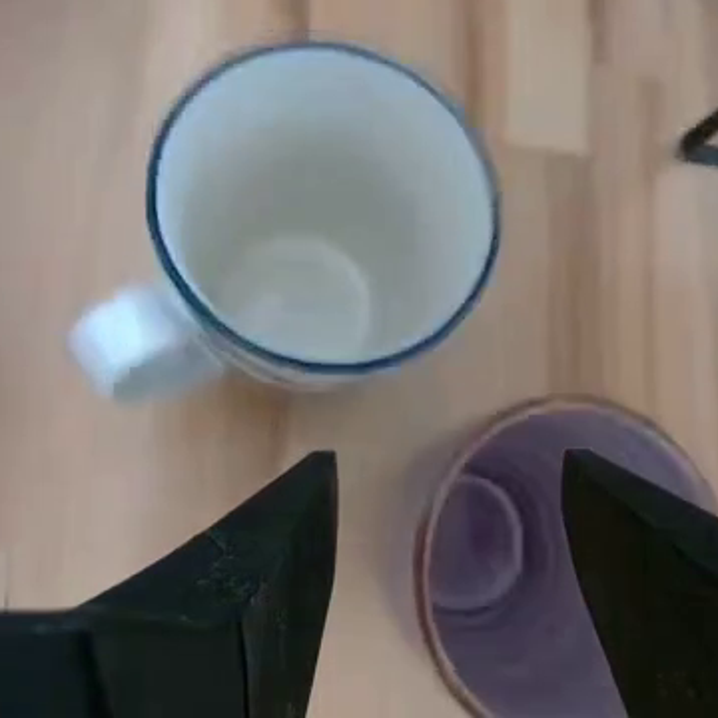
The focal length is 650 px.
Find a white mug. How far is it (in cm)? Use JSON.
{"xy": [314, 122], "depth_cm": 18.3}
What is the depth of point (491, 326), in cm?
27.6
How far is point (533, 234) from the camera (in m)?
0.289
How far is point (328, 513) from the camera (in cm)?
9.1
